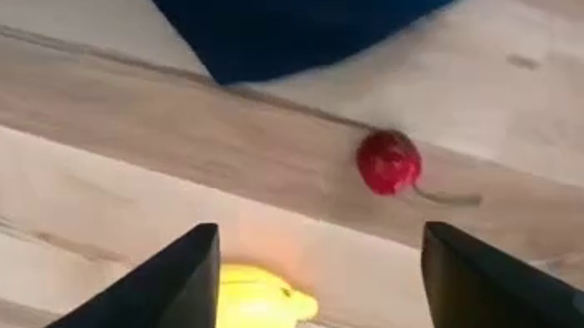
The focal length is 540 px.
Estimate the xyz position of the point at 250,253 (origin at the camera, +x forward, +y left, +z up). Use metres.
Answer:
(0.223, 0.017, -0.037)

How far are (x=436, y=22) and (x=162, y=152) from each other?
4.30 inches

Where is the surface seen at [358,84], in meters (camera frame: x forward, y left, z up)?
(0.188, -0.023, 0.028)

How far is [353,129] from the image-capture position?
7.71 inches

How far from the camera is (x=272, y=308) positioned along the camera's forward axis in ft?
0.666

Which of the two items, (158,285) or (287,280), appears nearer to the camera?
(158,285)

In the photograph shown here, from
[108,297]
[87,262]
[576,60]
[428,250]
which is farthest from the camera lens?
[87,262]

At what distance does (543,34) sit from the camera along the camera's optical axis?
0.582ft

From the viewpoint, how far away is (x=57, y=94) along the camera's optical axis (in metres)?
0.196

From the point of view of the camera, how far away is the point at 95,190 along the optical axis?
0.699 ft

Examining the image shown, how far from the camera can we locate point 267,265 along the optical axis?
225 mm

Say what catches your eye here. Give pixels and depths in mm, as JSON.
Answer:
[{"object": "red cherry", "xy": [390, 164], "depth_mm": 187}]

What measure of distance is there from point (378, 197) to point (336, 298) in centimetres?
5.2

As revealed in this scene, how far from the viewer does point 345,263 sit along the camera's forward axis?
0.222 meters

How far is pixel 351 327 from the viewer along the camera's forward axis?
0.237 metres

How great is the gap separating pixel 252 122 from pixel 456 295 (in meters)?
0.120

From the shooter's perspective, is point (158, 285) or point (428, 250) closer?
point (158, 285)

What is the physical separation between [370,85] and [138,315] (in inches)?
5.43
